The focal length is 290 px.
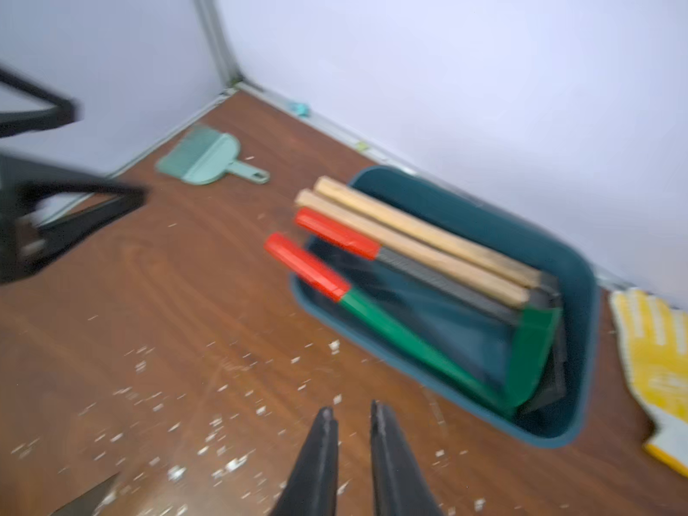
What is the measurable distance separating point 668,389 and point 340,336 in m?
0.406

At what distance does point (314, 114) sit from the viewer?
0.620 m

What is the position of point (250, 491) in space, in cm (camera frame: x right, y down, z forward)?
(-10.3, 23.9, 31.5)

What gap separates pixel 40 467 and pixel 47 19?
1.760 ft

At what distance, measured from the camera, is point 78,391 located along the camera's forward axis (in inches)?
14.65

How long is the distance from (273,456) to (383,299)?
8.92 inches

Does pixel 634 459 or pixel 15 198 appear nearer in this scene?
pixel 15 198

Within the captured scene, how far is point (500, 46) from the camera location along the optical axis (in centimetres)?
34.3

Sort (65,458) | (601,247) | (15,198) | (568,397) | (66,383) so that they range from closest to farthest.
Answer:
(15,198) < (568,397) < (65,458) < (66,383) < (601,247)

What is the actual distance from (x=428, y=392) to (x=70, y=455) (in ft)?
1.409

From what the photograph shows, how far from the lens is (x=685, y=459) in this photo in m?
0.311

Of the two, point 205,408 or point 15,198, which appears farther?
point 205,408

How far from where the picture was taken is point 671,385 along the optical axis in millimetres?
348

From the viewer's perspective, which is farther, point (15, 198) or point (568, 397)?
point (568, 397)

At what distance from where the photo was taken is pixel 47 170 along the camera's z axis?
0.508ft

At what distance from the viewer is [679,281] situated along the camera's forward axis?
0.391 metres

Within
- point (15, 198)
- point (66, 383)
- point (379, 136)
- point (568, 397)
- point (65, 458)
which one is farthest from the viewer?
point (379, 136)

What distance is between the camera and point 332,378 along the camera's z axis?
0.369m

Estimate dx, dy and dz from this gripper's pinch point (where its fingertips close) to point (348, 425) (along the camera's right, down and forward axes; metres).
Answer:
(-0.001, 0.135, 0.249)

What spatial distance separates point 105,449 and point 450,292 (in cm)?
45.1

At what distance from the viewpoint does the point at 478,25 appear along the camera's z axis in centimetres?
34.4

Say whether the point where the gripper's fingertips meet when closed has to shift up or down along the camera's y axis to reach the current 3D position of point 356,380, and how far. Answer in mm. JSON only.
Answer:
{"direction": "down", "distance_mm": 94}

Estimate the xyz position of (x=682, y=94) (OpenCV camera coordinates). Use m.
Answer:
(0.330, -0.149, 0.279)

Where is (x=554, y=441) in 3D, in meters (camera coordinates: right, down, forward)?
(0.198, 0.162, 0.270)

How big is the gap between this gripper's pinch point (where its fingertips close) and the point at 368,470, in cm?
28.3

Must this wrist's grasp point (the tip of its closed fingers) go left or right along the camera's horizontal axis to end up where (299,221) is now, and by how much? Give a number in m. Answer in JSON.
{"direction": "left", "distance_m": 0.062}

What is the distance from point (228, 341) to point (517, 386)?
36.5cm
